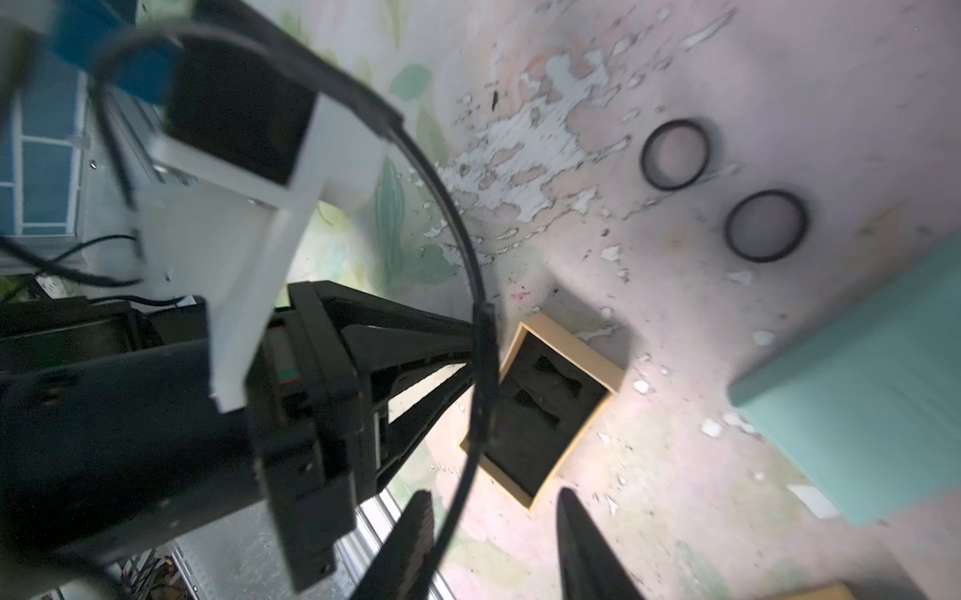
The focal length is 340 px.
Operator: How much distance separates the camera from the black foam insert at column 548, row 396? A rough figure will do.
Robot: 16 cm
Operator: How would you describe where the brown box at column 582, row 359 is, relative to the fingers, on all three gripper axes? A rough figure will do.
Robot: 4 cm to the right, 0 cm up, 6 cm forward
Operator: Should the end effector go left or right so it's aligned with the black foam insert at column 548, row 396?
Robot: right
